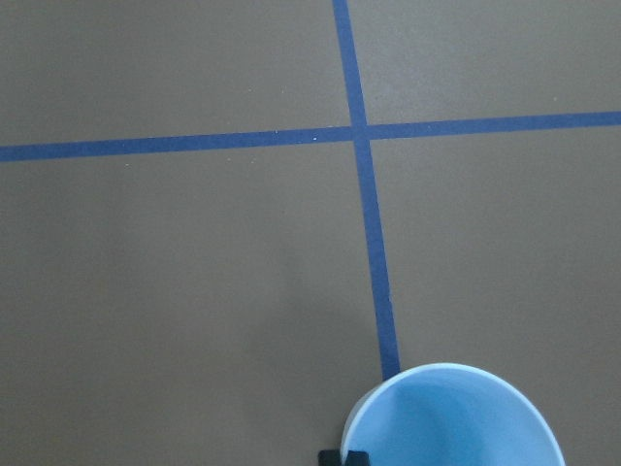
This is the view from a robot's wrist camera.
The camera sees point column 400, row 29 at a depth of 30 centimetres.
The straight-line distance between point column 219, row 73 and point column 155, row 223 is 10 centimetres.
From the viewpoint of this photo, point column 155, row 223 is 26 centimetres away.
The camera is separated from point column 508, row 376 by 25 centimetres.
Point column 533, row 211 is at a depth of 27 centimetres.
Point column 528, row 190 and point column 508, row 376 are 11 centimetres apart.
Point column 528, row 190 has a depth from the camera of 27 centimetres.
